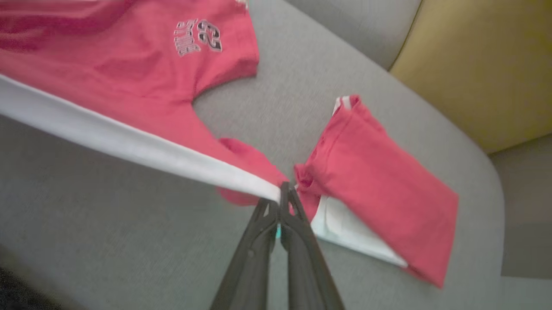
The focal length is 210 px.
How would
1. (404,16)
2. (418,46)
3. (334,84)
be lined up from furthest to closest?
(404,16) → (418,46) → (334,84)

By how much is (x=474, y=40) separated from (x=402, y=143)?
220 millimetres

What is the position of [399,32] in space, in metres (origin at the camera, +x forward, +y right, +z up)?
(0.548, 0.324, 0.371)

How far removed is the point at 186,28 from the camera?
0.866 feet

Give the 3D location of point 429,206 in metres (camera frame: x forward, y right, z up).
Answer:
(0.270, 0.197, -0.045)

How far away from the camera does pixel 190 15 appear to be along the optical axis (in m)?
0.272

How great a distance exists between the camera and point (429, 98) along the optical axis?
1.451 ft

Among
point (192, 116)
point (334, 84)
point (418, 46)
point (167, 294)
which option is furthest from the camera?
point (418, 46)

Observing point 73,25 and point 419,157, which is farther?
point 419,157

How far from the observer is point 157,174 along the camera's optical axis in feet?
0.723

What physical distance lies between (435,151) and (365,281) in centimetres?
26.9

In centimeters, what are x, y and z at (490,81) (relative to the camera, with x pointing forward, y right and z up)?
(35.8, 38.0, 16.2)

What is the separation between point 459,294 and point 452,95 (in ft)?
1.186

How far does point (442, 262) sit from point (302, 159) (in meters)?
0.222

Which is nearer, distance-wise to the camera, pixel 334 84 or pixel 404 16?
pixel 334 84

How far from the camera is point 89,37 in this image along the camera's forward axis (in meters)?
0.227

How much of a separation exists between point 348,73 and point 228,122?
0.745 feet

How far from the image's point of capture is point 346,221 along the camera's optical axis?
250 millimetres

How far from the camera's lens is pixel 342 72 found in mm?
351

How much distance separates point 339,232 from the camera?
244 mm

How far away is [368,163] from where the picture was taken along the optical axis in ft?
0.867

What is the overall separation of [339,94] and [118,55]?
11.53 inches

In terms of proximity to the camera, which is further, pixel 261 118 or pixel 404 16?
pixel 404 16
